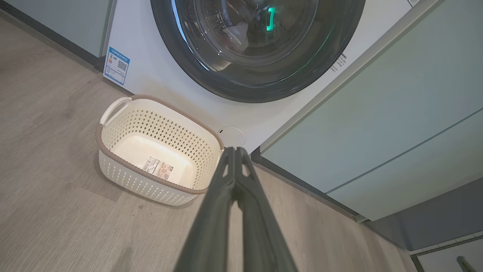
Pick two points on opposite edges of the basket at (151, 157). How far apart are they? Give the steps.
Actual size ~ 25.1 cm
Endpoints: (134, 192), (176, 108)
Size in pixels = sqrt((176 - 134)**2 + (192 - 108)**2) = 94 px
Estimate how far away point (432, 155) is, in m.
0.679
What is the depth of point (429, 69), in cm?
48.0
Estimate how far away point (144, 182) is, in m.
0.411
